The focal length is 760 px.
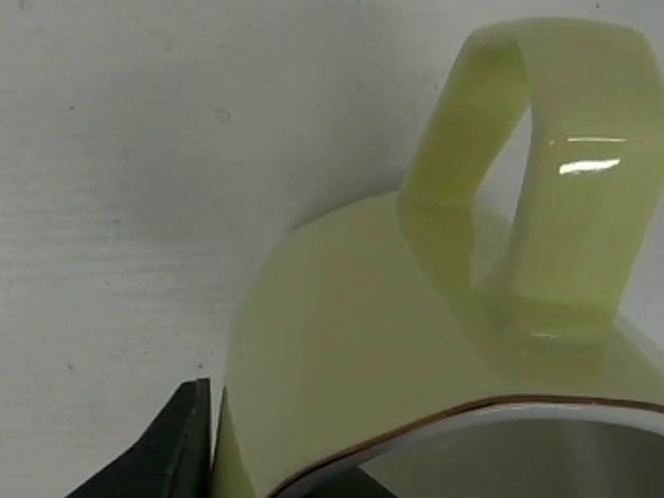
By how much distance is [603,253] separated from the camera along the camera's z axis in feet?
0.30

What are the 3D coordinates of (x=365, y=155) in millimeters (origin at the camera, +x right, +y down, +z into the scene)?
(8, -22, 186)

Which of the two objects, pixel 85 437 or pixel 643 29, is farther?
pixel 85 437

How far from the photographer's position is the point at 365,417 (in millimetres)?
90

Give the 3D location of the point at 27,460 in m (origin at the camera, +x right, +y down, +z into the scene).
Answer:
(-0.088, 0.061, 0.209)

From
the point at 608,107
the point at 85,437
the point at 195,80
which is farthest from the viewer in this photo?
the point at 85,437

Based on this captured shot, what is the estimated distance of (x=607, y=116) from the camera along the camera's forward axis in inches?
3.37

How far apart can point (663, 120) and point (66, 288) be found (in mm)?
148

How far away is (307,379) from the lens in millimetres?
104

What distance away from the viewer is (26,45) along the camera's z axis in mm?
163

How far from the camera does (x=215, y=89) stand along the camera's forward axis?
17.4cm

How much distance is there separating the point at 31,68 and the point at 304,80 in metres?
0.06

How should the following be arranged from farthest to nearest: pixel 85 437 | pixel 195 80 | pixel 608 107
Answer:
pixel 85 437 → pixel 195 80 → pixel 608 107

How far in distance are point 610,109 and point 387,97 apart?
3.90 inches

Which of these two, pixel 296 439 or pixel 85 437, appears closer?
pixel 296 439

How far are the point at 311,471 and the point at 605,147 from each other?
0.159ft

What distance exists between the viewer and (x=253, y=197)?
18.6 cm

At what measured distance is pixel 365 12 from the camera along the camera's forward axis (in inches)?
6.78

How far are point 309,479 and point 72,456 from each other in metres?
0.15

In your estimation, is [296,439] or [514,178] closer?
[296,439]

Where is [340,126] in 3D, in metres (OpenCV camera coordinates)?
(0.002, -0.029, 0.182)

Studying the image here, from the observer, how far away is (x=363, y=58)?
0.579ft

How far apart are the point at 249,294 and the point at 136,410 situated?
5.1cm
